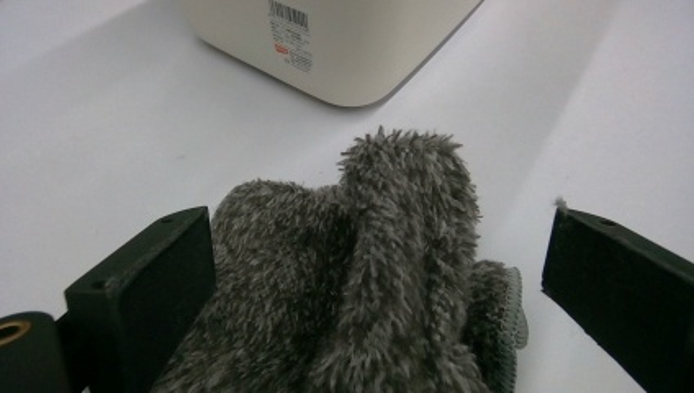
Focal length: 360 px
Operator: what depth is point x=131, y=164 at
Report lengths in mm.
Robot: About 202 mm.
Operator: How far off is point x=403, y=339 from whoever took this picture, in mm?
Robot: About 71 mm.
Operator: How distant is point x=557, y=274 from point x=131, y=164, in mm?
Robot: About 212 mm.
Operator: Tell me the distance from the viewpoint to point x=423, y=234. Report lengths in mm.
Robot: About 91 mm.
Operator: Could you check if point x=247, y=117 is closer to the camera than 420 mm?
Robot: Yes.
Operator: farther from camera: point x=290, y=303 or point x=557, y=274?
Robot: Point x=290, y=303.
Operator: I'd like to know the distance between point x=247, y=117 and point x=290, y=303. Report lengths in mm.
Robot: About 145 mm.
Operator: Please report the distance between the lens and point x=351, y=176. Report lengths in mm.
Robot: About 97 mm.
